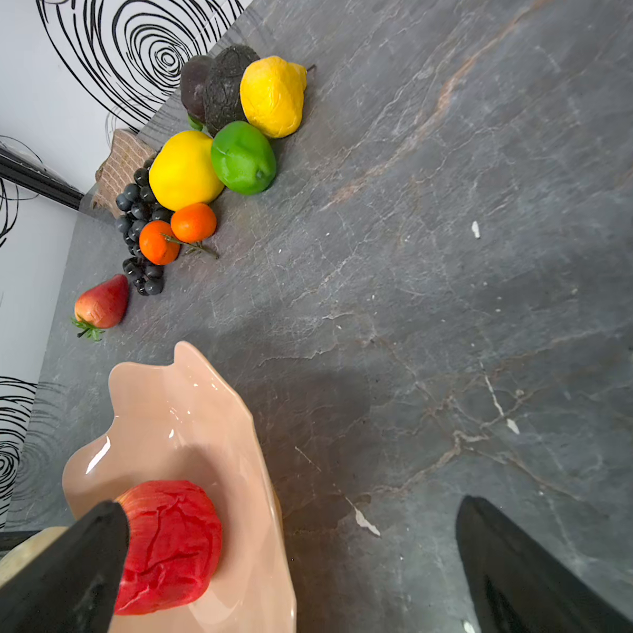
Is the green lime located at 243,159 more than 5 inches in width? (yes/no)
No.
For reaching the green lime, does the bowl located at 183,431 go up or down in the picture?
Up.
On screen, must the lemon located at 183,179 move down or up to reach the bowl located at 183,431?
Down.
